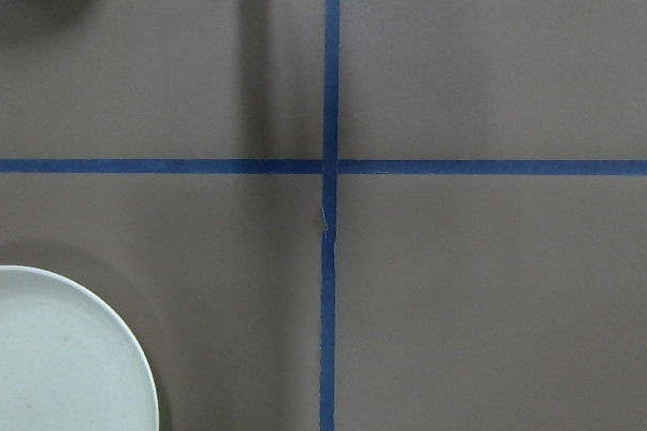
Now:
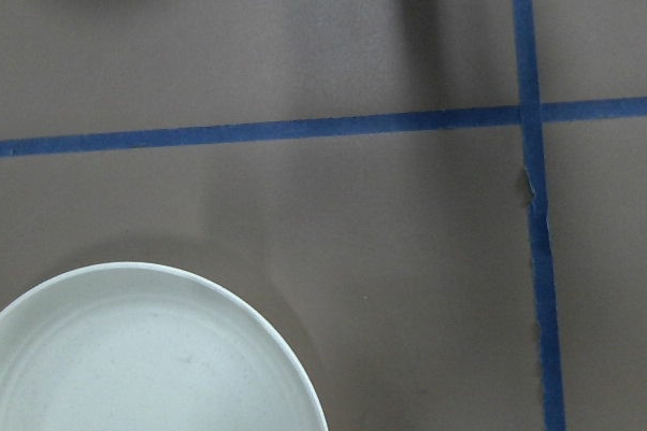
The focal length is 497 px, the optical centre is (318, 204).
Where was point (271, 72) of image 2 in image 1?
[139, 120]
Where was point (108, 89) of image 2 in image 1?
[11, 124]
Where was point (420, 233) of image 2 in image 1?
[243, 251]
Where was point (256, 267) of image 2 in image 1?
[120, 270]
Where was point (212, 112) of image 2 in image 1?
[92, 148]
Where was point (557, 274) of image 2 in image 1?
[338, 286]
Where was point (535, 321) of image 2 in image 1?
[320, 320]
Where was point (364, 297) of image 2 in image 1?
[200, 296]
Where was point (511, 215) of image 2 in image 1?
[309, 241]
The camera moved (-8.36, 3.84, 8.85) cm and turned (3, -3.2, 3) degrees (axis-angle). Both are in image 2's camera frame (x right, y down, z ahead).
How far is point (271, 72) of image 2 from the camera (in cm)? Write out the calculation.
In image 1: (139, 120)
Lens distortion: small
With the camera's turn undone = (139, 120) rotated by (-3, 3.2, -3) degrees = (168, 156)
Disparity in x = 168 - 271 = -103 px
Pixels from centre = 168 - 318 = -150 px
Depth = (focal length * move right - pixels from centre * move ahead) / disparity = (497 * (-8.36) - (-150) * 8.85) / (-103) = (-4154.92 - (-1327.5)) / (-103) = -2827.42 / (-103) = 27.5 cm
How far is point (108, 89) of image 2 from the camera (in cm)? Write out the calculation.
In image 1: (11, 124)
Lens distortion: small
With the camera's turn undone = (11, 124) rotated by (-3, 3.2, -3) degrees = (47, 167)
Disparity in y = 167 - 89 = 78 px
Pixels from centre = 167 - 204 = -37 px
Depth = (focal length * move down - pixels from centre * move ahead) / disparity = (497 * 3.84 - (-37) * 8.85) / 78 = (1908.48 - (-327.45)) / 78 = 2235.93 / 78 = 28.7 cm
